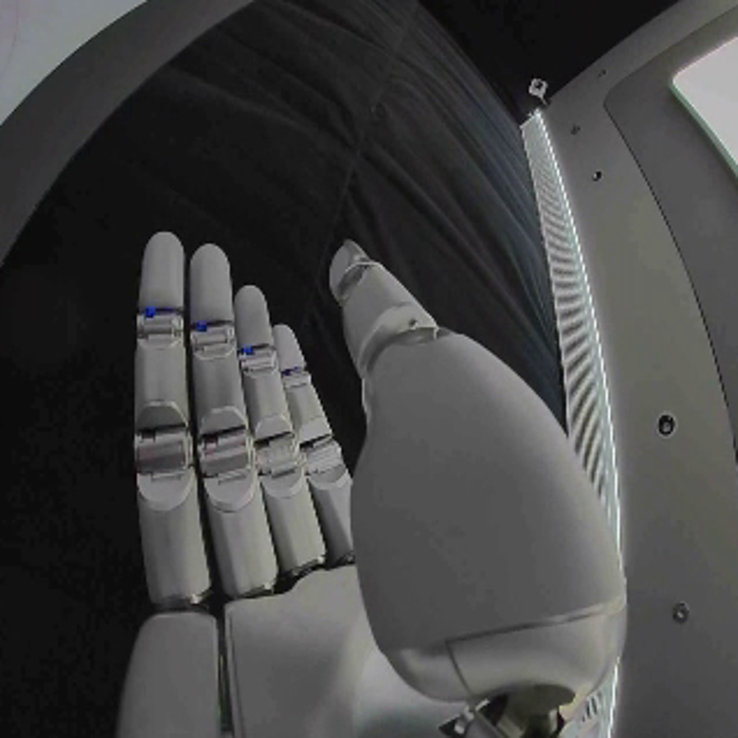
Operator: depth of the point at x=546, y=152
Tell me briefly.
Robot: Roughly 2.17 metres from the viewpoint.
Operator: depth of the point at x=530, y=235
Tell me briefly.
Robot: Roughly 1.81 metres from the viewpoint.
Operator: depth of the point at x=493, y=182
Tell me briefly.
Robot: Roughly 1.57 metres from the viewpoint.
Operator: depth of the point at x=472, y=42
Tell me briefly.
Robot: Roughly 1.97 metres from the viewpoint.
